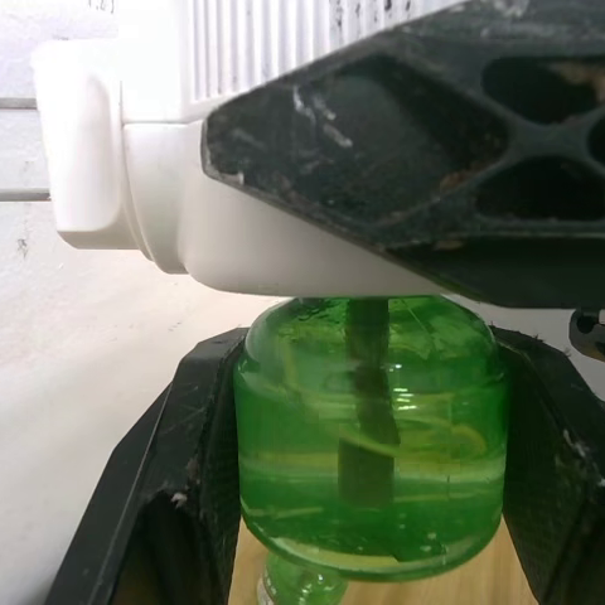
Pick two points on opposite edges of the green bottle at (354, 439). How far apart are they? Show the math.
Real size ≈ 3.8 cm
Edges: (238, 442), (505, 437)
Size in the image = sqrt((505 - 238)^2 + (442 - 437)^2) = 267 px
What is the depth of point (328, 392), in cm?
6.5
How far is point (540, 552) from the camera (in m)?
0.064
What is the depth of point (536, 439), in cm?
6.5
